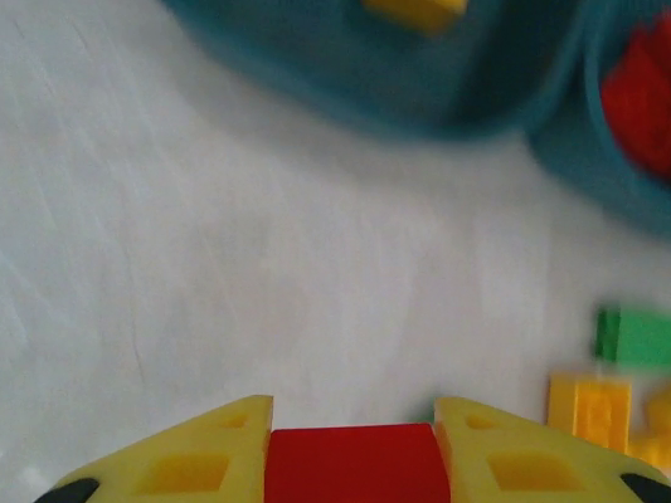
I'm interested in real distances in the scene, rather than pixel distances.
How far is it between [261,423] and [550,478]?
4.3cm

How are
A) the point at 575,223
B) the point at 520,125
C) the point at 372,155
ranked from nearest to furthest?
the point at 520,125 → the point at 372,155 → the point at 575,223

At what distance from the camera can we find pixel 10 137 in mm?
199

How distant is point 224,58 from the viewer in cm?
21.5

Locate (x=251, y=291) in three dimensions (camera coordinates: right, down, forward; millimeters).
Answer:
(-37, 17, 220)

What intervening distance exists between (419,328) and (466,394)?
41 mm

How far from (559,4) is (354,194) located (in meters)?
0.116

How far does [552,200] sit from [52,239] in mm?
232

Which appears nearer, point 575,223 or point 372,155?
point 372,155

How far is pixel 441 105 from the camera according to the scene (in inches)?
9.21

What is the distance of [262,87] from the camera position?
0.717 feet

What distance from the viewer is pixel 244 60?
6.56 inches

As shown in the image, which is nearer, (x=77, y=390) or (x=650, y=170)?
(x=77, y=390)

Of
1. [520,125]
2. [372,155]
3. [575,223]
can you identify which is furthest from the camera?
[575,223]

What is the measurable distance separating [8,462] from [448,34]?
26.7 cm

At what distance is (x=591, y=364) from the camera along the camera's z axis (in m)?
0.255

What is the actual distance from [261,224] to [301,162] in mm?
33

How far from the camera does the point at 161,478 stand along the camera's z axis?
0.067 m

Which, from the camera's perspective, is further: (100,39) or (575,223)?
(575,223)

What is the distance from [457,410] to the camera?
8.3 cm

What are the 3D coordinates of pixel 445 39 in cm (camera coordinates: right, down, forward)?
(5.3, -10.3, 23.4)

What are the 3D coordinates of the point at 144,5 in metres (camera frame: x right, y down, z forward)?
(-0.081, -0.104, 0.208)

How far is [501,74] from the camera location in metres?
0.214
